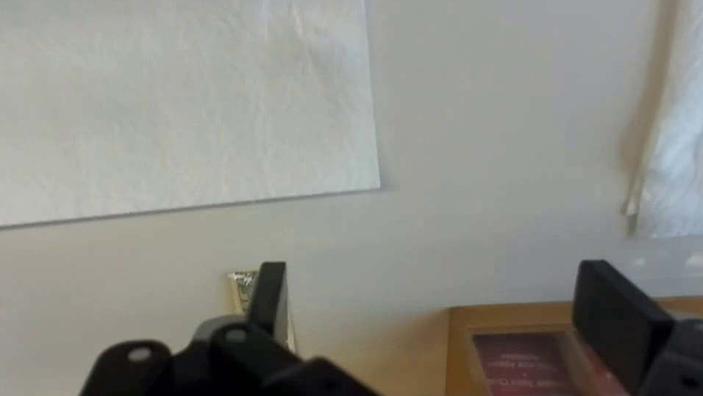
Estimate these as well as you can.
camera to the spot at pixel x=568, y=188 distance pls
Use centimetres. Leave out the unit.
33.1

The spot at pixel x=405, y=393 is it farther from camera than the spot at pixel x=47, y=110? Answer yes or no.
Yes.

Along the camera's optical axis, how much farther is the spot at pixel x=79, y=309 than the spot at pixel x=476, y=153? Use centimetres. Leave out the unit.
5.3

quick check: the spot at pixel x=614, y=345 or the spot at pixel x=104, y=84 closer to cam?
spot at pixel x=614, y=345

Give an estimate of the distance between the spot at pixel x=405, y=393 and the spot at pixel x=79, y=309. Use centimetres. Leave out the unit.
24.9

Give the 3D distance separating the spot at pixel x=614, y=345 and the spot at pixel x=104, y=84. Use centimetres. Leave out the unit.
27.0

